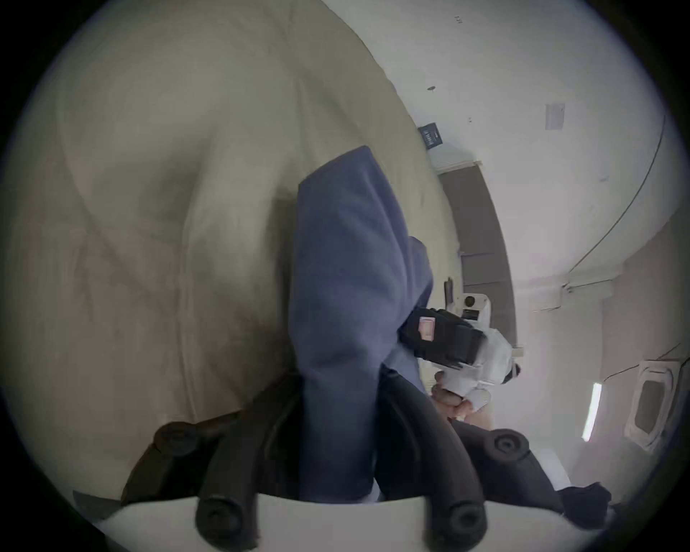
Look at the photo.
Estimate the distance from the camera to the point at x=472, y=134. Approximately 893 mm.
Quick one: depth of the point at x=501, y=330? Approximately 754 mm.
What's the distance to the point at x=493, y=232 from the camera position? Approximately 896 mm.
Farther one, the point at x=459, y=128 or the point at x=477, y=154? The point at x=477, y=154.
How far into the scene is the point at x=434, y=122, counting from the camera? Approximately 879 mm.
what is distance of the point at x=490, y=219 to the camera Approximately 921 mm.
